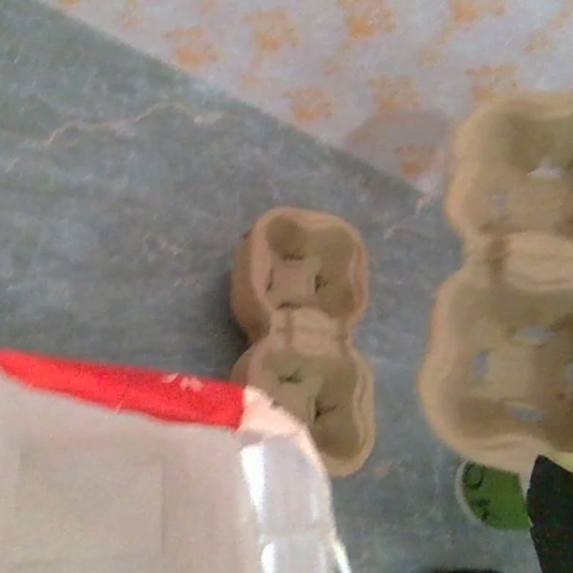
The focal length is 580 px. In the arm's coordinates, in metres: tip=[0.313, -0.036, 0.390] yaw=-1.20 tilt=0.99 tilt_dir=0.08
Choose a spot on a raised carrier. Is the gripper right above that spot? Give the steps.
Raised carrier: at (538, 299)
Spot straight below the gripper: (47, 548)
Offset right in the image ≈ 0.205 m
Offset up in the image ≈ 0.110 m
Image right, in the arm's axes = (cos(yaw), sin(yaw)) = (cos(-1.20), sin(-1.20)) = (0.362, -0.932)
Image up, in the arm's axes = (-sin(yaw), cos(yaw)) = (0.932, 0.362)
Move = offset right × image right + offset up × image up = 0.205 × (0.362, -0.932) + 0.110 × (0.932, 0.362) = (0.177, -0.151) m
New position = tip + move = (0.313, -0.036) + (0.177, -0.151) = (0.490, -0.187) m
Distance to move = √(0.177² + (-0.151)²) = 0.233 m
Lined up (within 0.02 m)? 0.233 ≥ 0.02, so no
